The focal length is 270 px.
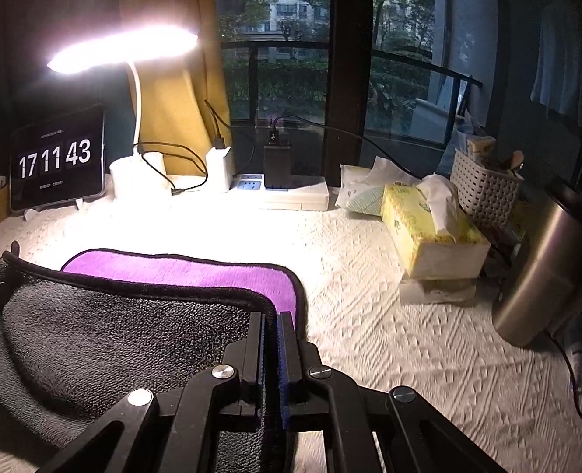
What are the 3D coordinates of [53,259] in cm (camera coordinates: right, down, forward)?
(-32.7, 2.8, 26.5)

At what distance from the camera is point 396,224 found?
28.6 cm

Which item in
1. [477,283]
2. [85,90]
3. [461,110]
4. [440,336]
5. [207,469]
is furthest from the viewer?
[461,110]

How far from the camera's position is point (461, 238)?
0.23 meters

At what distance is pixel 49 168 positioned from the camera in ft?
1.15

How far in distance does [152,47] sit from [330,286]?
0.32m

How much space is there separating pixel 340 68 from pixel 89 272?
510 mm

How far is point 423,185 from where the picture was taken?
290mm

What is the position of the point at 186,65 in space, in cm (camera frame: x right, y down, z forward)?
(-14.2, -24.4, 30.5)

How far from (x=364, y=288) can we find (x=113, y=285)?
0.23 m

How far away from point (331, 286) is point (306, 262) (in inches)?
1.74

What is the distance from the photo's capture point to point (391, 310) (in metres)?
0.25

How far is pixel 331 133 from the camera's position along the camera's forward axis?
49.3 centimetres

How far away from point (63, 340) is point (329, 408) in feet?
0.57

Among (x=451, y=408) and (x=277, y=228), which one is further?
(x=277, y=228)

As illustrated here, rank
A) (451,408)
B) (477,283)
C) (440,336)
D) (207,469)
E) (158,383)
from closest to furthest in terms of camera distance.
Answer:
(207,469) → (158,383) → (451,408) → (440,336) → (477,283)

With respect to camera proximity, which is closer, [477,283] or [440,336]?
[440,336]

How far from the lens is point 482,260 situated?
0.23 m

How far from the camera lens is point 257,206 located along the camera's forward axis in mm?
391

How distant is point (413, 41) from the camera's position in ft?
5.56

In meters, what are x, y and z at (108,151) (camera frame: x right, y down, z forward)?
(-0.357, -0.175, 0.426)

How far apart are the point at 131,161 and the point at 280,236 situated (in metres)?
0.27

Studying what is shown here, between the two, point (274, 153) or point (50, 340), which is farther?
point (274, 153)
